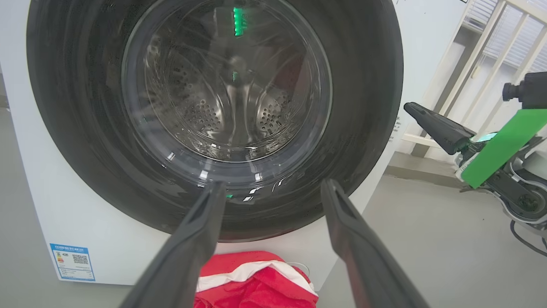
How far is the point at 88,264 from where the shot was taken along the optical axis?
0.477 metres

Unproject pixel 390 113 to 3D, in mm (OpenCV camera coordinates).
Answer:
(172, -59, 344)

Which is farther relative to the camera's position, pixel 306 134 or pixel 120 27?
pixel 306 134

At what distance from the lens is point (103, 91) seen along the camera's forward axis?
1.072 ft

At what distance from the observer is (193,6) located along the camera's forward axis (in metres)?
0.317

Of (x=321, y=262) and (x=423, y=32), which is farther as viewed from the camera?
(x=321, y=262)

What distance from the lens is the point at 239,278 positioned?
442 mm

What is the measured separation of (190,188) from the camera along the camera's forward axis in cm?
41.1

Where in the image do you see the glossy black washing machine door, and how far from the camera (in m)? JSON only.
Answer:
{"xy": [63, 96], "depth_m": 0.302}

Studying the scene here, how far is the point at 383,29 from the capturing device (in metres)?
0.295

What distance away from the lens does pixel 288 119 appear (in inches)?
16.36

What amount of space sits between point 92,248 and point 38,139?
231mm

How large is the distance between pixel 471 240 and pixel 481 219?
0.298 m

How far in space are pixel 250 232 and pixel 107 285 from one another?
38.5 centimetres

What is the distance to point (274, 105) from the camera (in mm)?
408

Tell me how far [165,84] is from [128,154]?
122 mm

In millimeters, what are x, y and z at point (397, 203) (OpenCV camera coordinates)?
(641, 257, 1187)

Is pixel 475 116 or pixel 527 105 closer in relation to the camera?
pixel 527 105
